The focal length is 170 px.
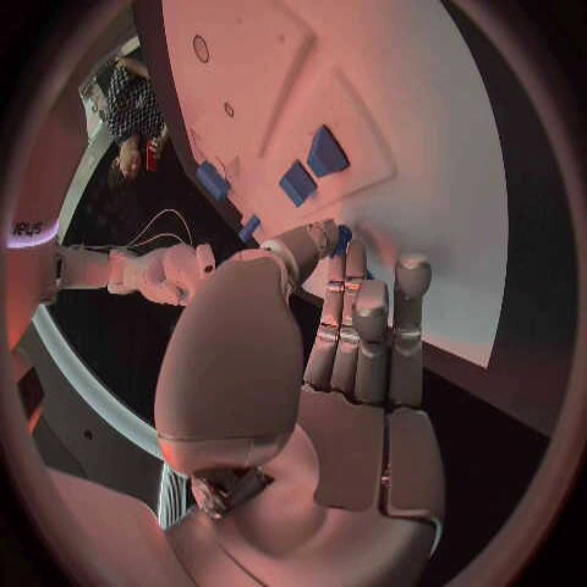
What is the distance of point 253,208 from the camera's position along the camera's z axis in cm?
25.6

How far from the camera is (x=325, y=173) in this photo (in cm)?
7.9

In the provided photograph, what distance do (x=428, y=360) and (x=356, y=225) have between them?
0.190 m

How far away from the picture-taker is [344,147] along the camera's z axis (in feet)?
0.251

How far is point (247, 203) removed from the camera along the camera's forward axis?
0.262 meters

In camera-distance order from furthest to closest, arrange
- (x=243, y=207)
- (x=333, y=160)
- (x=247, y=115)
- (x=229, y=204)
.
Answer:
(x=229, y=204), (x=243, y=207), (x=247, y=115), (x=333, y=160)

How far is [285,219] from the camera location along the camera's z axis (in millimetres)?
203

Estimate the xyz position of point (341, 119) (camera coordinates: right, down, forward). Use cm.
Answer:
(2.4, -7.2, 6.6)

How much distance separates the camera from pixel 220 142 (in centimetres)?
15.8

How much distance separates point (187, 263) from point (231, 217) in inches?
8.94

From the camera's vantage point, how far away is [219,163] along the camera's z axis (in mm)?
167

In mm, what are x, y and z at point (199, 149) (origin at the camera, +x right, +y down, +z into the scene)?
(-137, -165, 182)

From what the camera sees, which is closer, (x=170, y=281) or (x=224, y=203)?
(x=170, y=281)

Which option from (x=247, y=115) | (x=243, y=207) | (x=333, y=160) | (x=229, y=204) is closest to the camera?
(x=333, y=160)

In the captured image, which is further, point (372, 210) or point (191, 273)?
point (191, 273)

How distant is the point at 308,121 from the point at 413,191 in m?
0.069

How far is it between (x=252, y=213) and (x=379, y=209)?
0.770 feet

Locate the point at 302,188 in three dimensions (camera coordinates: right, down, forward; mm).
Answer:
(5, -60, 110)

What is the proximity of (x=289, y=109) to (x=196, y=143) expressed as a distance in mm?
178

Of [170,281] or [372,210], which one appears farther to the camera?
[170,281]

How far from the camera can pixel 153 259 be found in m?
0.301

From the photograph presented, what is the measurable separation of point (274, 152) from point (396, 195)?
0.102 metres

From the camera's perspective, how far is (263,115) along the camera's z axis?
0.090 meters
